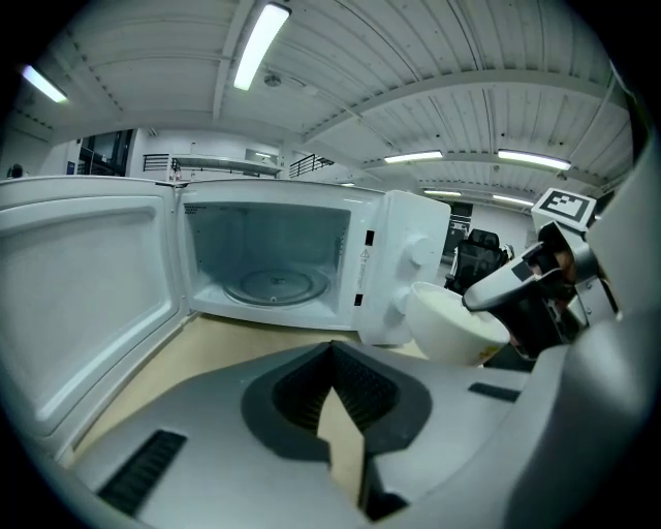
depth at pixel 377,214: 8.5 inches
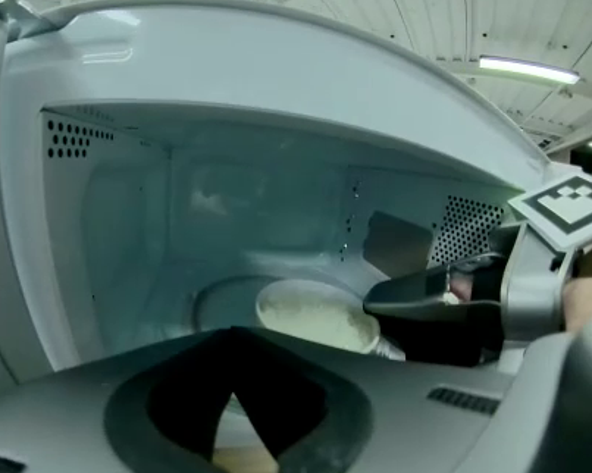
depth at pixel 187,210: 11.8 inches
